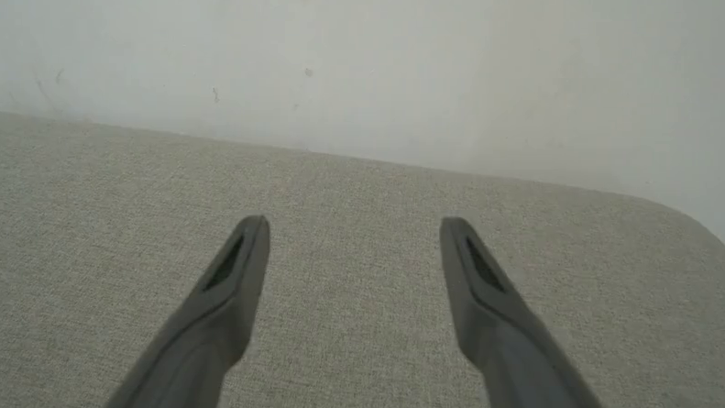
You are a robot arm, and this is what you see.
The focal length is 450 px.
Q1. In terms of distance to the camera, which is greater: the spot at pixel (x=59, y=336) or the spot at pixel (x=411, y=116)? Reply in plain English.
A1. The spot at pixel (x=411, y=116) is more distant.

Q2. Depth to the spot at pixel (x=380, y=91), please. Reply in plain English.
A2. Roughly 0.545 m.

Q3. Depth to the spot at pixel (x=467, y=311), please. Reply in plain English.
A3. It's 0.086 m away.

